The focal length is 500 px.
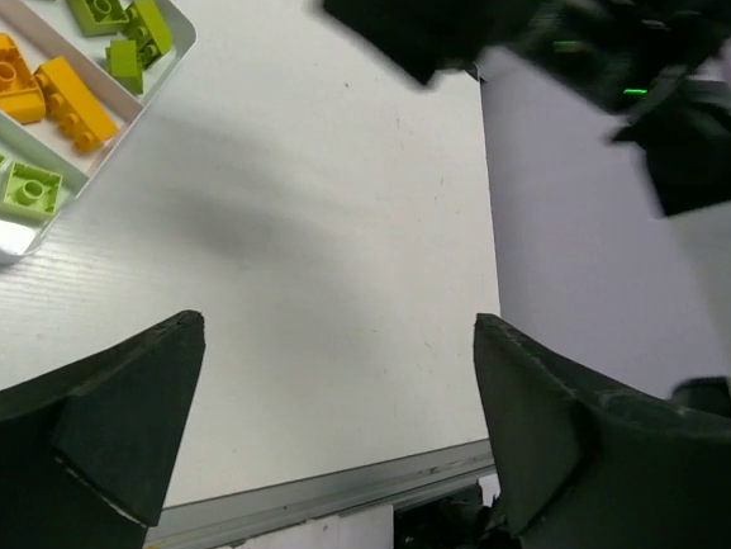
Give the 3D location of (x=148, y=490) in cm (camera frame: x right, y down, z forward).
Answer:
(-4.9, 4.9, 11.1)

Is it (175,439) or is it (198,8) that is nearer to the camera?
(175,439)

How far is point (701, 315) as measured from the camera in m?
0.75

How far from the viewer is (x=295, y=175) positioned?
22.17 inches

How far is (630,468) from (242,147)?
1.640 feet

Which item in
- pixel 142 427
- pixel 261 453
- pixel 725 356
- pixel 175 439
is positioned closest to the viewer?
pixel 142 427

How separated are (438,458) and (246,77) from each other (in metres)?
0.54

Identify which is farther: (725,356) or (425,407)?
(425,407)

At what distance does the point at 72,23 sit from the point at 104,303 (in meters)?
0.23

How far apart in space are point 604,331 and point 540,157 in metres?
0.34

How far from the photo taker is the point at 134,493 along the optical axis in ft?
0.34

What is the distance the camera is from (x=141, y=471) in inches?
4.22

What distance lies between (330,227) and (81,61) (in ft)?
0.99

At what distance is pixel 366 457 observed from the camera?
0.58 m

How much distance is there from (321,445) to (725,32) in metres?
0.48

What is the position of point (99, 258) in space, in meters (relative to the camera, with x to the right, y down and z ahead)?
(-0.211, -0.013, 0.387)

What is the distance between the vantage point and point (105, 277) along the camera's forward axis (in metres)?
0.39

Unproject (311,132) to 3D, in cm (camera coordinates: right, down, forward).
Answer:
(-6.5, -17.0, 59.2)

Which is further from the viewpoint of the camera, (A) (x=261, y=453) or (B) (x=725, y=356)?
(A) (x=261, y=453)

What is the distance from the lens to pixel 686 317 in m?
0.76

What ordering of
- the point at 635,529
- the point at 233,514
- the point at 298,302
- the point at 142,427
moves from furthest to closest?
the point at 298,302, the point at 233,514, the point at 142,427, the point at 635,529

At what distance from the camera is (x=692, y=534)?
0.06 metres

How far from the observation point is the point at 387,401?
2.052 feet
